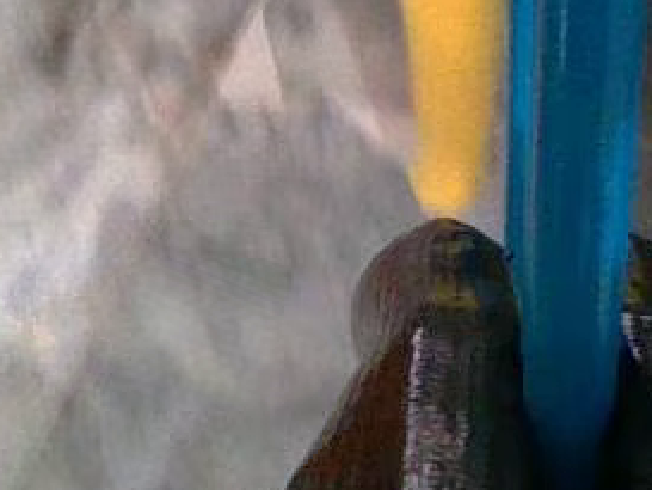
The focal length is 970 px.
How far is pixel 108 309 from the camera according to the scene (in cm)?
86.4

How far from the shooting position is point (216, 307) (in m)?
0.858

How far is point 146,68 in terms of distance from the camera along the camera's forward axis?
0.956 m

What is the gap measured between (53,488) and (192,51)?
419mm

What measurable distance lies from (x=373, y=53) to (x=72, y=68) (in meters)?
0.289

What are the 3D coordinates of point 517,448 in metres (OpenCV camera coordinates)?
(0.012, 0.013, 0.062)

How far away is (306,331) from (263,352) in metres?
0.040

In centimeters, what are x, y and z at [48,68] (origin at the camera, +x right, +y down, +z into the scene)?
(-26.2, -17.0, 96.2)

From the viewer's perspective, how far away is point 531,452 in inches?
2.52

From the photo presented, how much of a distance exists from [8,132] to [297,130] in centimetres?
26.7

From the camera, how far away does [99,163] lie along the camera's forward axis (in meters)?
0.918

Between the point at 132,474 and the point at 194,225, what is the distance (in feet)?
0.716

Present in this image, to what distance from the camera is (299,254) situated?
0.870 metres

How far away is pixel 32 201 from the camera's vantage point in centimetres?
90.7

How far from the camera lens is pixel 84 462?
2.690 ft

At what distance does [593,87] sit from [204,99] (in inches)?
35.34

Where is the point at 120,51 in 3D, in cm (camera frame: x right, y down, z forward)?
(-19.6, -18.8, 96.6)

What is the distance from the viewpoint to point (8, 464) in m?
0.825
